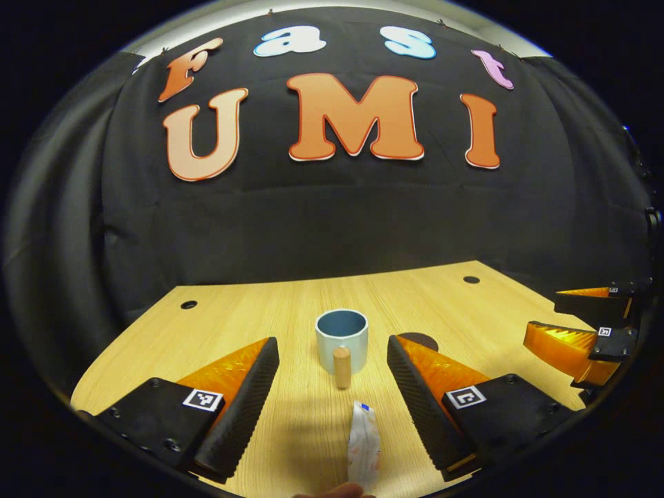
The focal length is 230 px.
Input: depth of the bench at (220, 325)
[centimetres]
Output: Roughly 40.2 cm.
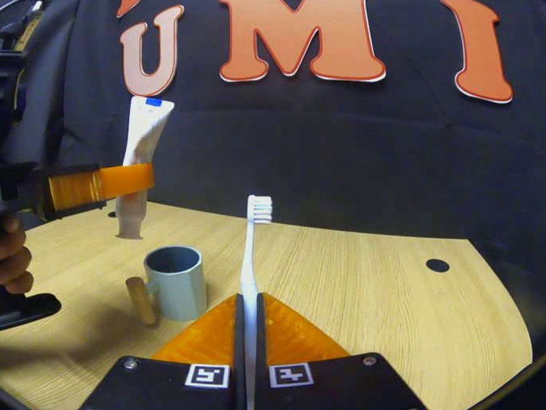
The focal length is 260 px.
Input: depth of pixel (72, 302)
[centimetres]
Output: Roughly 25.4 cm.
